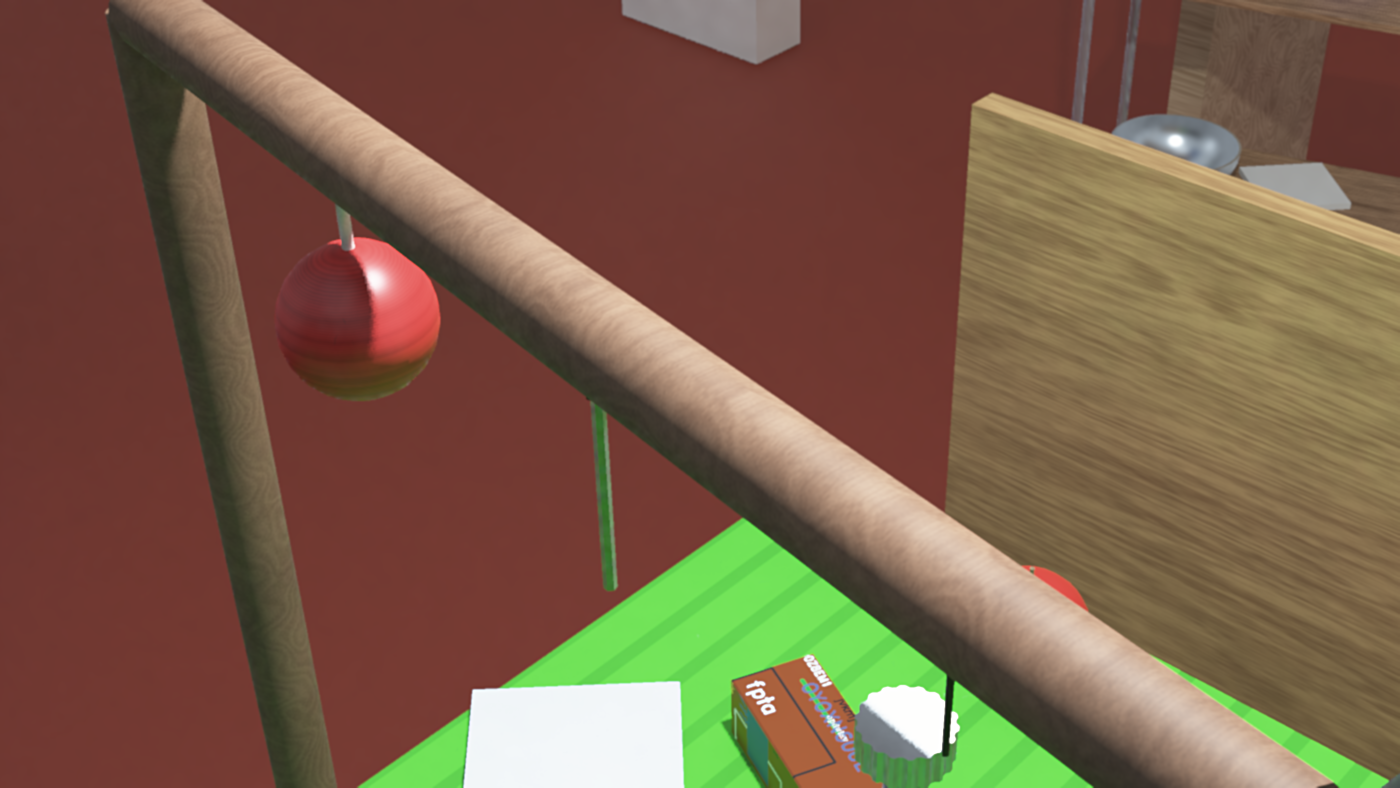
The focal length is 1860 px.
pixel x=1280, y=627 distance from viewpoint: 110.4 cm
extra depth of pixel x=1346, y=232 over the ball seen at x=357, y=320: 49.3 cm
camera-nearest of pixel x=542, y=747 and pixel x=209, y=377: pixel x=209, y=377
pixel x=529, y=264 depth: 39.1 cm
